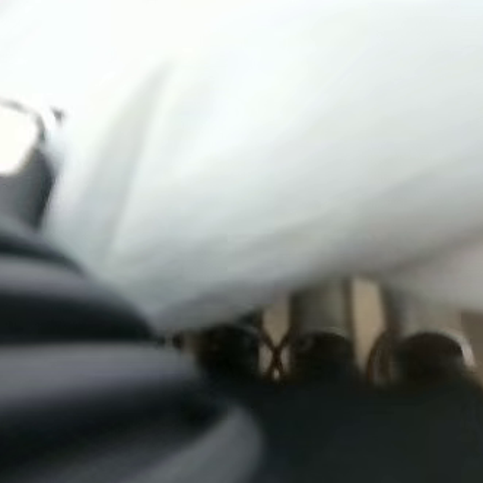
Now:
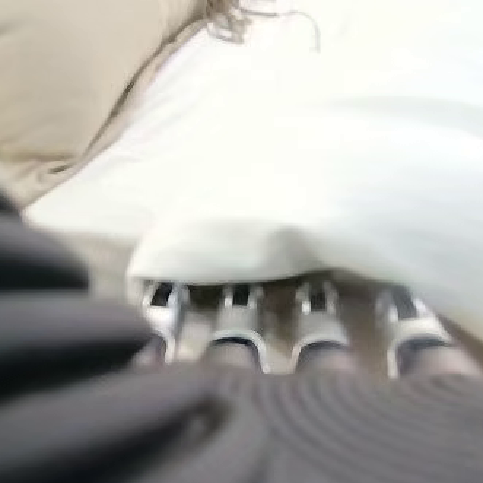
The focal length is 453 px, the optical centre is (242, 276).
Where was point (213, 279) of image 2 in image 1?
out of view
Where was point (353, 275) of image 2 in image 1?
out of view
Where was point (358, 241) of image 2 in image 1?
out of view
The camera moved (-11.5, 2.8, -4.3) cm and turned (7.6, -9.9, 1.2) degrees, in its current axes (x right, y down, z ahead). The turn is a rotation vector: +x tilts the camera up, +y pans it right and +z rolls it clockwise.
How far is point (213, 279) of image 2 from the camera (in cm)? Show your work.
In image 1: out of view, so can't triangulate
Estimated depth ≈ 11.6 cm
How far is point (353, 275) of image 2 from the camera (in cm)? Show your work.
In image 1: out of view, so can't triangulate
Estimated depth ≈ 12.0 cm
